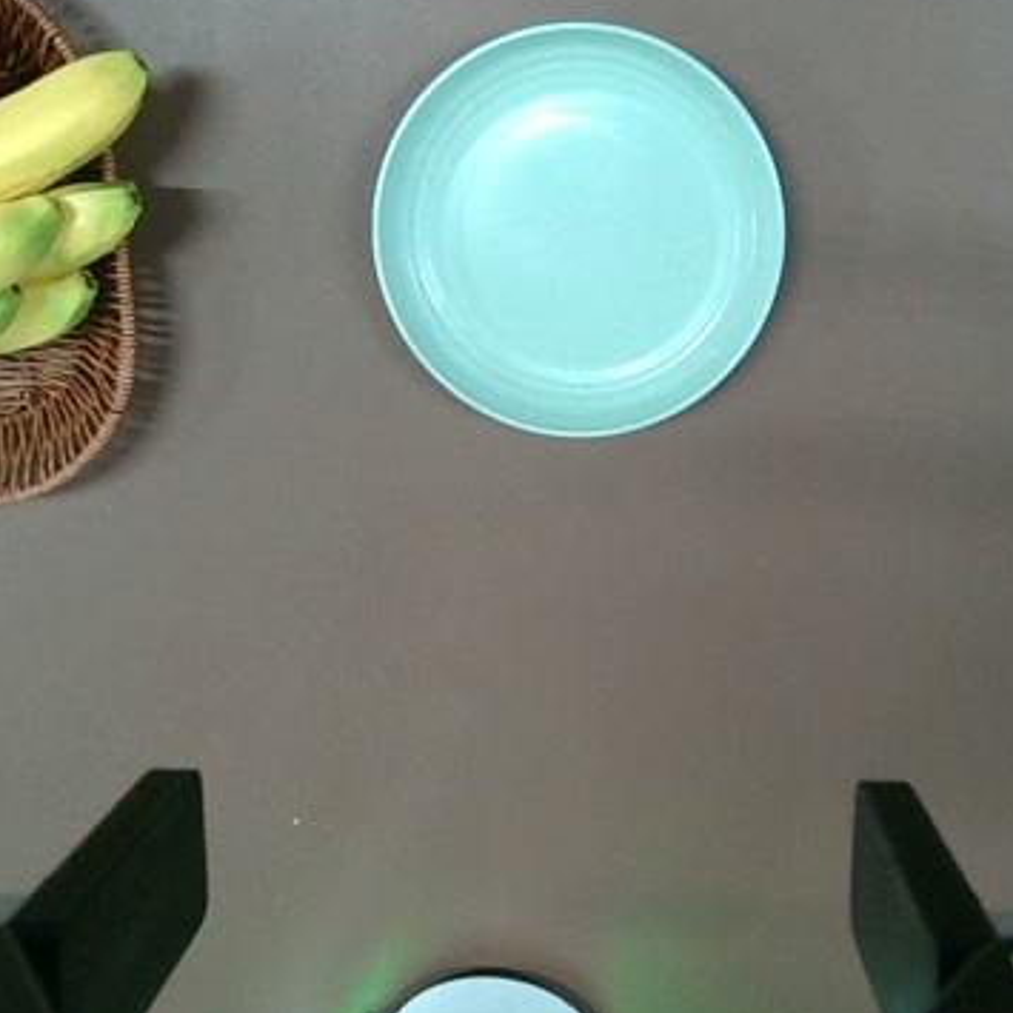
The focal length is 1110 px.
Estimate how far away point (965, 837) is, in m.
0.652
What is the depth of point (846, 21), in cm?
52.1
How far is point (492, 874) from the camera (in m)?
0.673
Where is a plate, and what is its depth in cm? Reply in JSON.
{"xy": [580, 221], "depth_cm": 55.0}
